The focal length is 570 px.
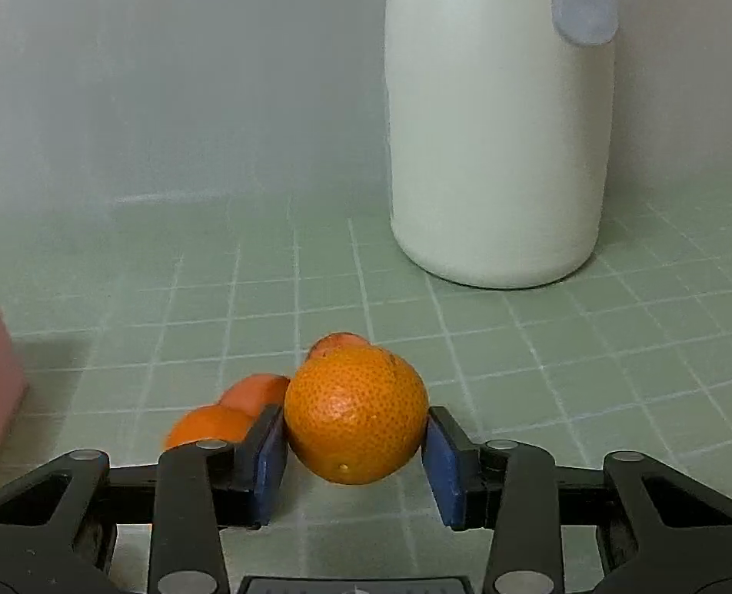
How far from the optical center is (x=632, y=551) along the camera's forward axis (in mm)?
70

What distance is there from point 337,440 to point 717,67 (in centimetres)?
43.2

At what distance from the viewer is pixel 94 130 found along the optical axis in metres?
0.367

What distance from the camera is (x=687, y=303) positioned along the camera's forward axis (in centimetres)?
28.6

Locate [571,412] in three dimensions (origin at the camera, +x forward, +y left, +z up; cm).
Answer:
(22.9, -8.7, -4.9)

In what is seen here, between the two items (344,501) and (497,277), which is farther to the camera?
(497,277)

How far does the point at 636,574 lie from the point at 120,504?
0.273 ft

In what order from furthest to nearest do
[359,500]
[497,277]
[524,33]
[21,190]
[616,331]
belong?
1. [21,190]
2. [497,277]
3. [616,331]
4. [524,33]
5. [359,500]

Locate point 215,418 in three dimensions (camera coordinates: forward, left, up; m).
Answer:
(0.186, 0.050, -0.041)

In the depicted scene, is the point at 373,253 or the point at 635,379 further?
the point at 373,253

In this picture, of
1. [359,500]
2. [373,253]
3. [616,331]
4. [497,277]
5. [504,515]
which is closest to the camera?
[504,515]

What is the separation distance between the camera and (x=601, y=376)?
0.245 m

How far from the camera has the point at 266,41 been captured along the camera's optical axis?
34.9 centimetres

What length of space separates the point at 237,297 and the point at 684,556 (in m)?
0.283

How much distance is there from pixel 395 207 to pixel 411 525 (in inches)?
7.50

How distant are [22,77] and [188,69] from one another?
5.09 inches

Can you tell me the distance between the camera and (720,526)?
6.7cm

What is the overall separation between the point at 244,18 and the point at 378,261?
18.3 centimetres

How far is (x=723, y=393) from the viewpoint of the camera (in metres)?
0.226

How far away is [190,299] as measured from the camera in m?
0.319

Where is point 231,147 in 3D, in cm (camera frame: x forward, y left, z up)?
(38.3, 9.4, 10.4)

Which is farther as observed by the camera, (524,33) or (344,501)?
(524,33)

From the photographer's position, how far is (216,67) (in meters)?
0.354
